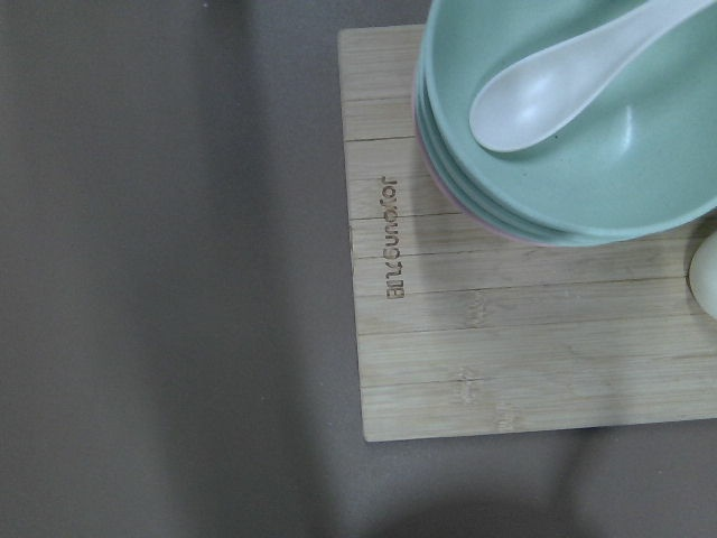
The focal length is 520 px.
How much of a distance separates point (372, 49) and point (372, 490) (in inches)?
10.19

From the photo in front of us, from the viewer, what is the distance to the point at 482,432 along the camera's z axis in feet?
0.993

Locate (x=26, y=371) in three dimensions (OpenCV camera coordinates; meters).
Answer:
(-0.202, 0.063, 0.312)

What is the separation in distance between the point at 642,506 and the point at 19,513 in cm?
38.2

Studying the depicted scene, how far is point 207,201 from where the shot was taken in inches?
12.05

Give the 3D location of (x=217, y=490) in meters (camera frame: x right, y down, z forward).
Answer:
(-0.086, 0.136, 0.315)

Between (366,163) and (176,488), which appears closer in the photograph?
(366,163)

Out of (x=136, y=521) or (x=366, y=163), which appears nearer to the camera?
(x=366, y=163)

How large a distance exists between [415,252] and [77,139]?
0.686 feet

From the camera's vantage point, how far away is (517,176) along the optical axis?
235mm

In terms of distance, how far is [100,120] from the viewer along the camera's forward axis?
0.305 meters

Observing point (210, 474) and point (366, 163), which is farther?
point (210, 474)

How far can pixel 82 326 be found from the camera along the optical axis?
31.1cm

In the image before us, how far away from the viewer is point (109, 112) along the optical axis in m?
0.304

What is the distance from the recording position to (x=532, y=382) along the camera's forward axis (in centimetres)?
30.1

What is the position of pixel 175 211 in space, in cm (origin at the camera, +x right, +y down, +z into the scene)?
(-10.9, -3.3, 30.7)

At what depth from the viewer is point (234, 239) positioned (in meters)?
0.307

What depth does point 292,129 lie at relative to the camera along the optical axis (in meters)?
0.303

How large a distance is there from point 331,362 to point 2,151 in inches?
9.12

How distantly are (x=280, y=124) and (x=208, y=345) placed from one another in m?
0.138

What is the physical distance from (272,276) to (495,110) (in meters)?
0.155
